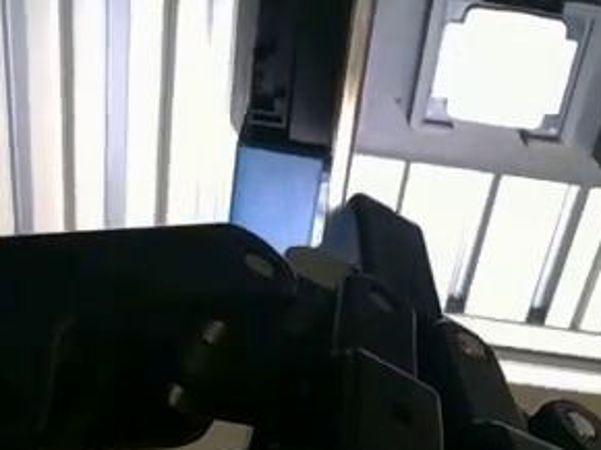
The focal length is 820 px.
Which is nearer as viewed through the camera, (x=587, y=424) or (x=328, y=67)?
(x=587, y=424)

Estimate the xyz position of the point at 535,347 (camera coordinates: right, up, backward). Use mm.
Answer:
(113, -59, -384)

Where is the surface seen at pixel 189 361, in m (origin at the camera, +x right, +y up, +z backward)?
(-0.014, -0.017, -0.103)

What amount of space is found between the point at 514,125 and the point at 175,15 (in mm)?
137

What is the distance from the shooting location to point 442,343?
0.397ft

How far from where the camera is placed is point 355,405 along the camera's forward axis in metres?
0.087

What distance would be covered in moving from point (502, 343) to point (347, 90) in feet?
0.791

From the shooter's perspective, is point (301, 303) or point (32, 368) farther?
point (301, 303)

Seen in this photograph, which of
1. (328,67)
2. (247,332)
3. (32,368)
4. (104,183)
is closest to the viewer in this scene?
(32,368)

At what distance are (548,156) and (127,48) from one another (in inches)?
6.80

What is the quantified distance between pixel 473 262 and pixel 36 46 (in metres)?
0.204

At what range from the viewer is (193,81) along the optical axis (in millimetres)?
335

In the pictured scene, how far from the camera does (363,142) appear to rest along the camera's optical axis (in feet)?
1.090

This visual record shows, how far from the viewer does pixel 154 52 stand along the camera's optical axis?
0.330 meters

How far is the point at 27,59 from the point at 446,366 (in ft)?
0.881

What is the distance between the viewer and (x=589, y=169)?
1.086 feet

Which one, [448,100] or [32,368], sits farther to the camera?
[448,100]

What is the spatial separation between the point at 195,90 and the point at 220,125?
1.7cm

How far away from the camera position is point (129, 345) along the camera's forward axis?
0.095 meters

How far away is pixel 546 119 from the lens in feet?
1.031

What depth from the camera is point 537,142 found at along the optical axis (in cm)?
31.8

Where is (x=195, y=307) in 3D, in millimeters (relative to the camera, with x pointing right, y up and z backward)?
(-13, -10, -100)

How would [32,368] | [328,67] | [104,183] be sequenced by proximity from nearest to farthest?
[32,368] < [328,67] < [104,183]
